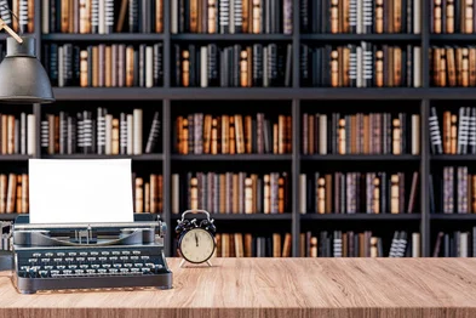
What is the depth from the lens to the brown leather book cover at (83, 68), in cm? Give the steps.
Opposite edges: (84, 49), (84, 87)
Physical size across the line of sight ≈ 20.1 cm
Size in pixels = 87 − 49 = 38 px
Focal length ≈ 870 px
Depth = focal length × physical size ÷ size in pixels = 870 × 20.1 ÷ 38 = 460.2 cm
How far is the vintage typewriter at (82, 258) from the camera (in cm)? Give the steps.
Opposite edges: (11, 256), (164, 252)
Physical size across the line of sight ≈ 35.1 cm
Size in pixels = √((164 − 11)² + (256 − 252)²) = 153 px
Depth = focal length × physical size ÷ size in pixels = 870 × 35.1 ÷ 153 = 199.6 cm
